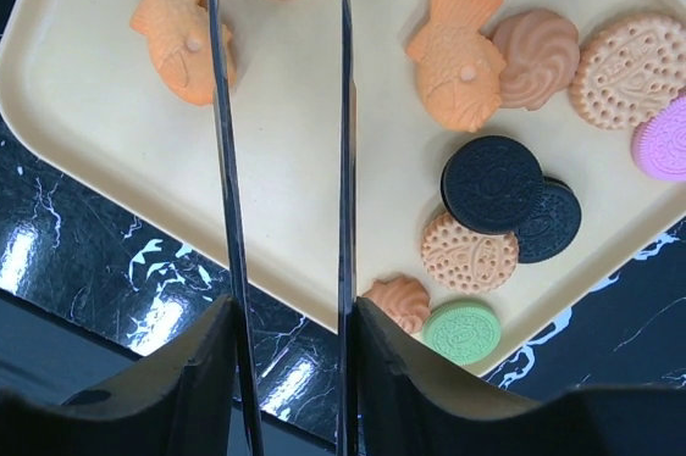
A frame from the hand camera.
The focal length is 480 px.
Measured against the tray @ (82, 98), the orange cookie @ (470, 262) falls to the right in the image.
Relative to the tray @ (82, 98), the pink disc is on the right in the image.
